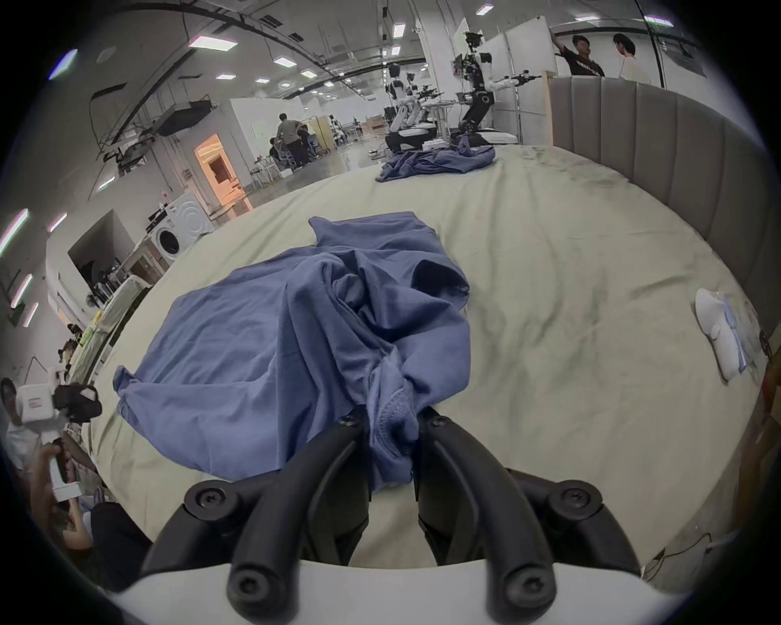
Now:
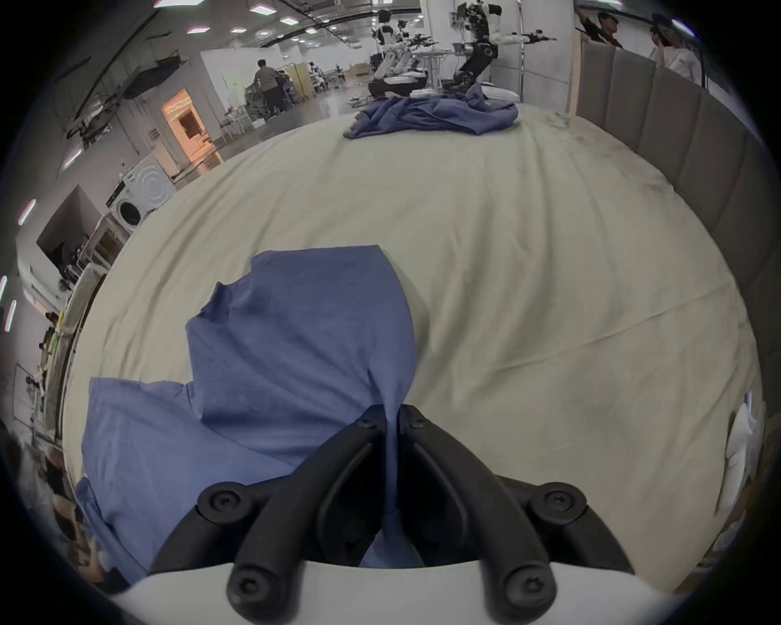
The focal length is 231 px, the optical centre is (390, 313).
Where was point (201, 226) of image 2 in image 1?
[272, 235]
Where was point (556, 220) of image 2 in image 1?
[504, 211]
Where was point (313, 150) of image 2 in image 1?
[352, 190]
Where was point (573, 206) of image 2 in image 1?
[520, 203]
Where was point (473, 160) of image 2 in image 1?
[458, 189]
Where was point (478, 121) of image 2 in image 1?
[465, 163]
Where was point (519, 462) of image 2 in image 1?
[476, 298]
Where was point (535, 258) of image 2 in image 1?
[485, 227]
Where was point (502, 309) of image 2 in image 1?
[464, 246]
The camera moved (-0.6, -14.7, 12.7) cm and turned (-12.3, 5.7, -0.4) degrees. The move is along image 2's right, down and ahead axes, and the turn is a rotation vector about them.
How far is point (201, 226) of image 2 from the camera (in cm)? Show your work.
In image 1: (272, 235)
Lens distortion: too large to triangulate
Estimated depth ≈ 30.4 cm
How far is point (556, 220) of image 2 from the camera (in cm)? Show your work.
In image 1: (504, 211)
Lens distortion: too large to triangulate
Estimated depth ≈ 18.3 cm
